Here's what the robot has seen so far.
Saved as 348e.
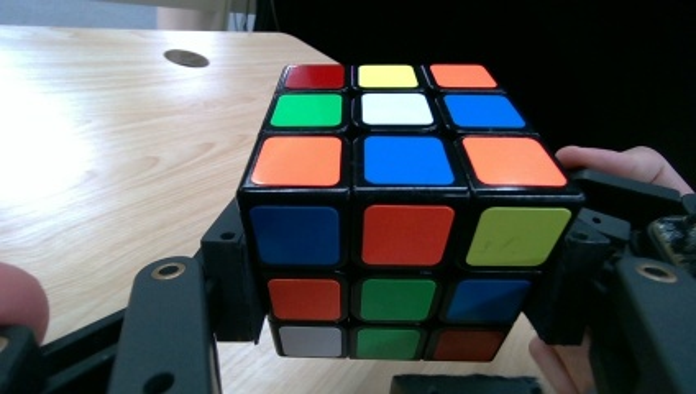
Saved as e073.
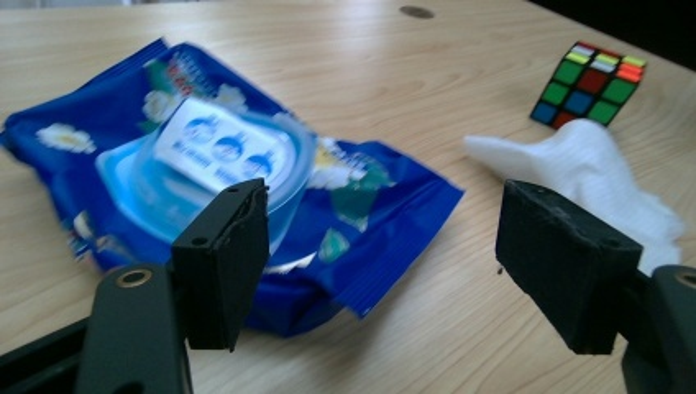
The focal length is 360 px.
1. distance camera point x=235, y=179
171 mm.
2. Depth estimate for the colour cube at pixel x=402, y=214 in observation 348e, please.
66 mm, roughly.
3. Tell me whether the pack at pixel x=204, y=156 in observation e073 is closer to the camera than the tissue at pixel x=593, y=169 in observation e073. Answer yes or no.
yes
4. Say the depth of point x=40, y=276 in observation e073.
Close to 157 mm.
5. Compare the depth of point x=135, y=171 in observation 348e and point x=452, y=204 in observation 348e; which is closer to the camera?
The closer one is point x=452, y=204 in observation 348e.
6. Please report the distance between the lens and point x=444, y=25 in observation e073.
Point x=444, y=25 in observation e073 sits about 460 mm away.
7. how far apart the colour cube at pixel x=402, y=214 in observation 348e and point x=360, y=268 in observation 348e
About 17 mm apart.
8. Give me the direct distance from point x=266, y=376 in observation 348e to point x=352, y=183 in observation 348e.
My estimate is 144 mm.
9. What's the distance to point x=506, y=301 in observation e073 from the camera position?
Looks like 179 mm.
